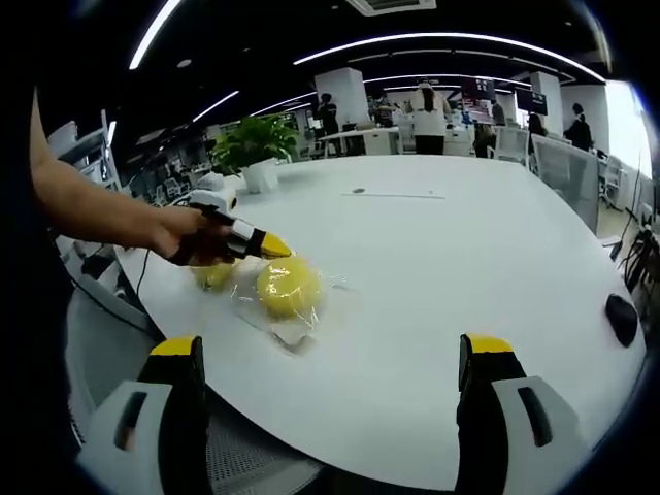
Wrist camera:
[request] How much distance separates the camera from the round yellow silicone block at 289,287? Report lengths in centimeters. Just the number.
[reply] 27.2
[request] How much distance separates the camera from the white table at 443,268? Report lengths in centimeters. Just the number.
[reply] 30.1
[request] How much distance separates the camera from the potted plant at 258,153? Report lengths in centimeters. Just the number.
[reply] 77.7
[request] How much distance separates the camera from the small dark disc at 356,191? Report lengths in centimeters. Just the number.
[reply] 70.3
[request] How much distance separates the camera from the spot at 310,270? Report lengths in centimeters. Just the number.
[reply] 30.3
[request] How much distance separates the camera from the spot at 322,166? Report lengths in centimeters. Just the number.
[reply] 120.6
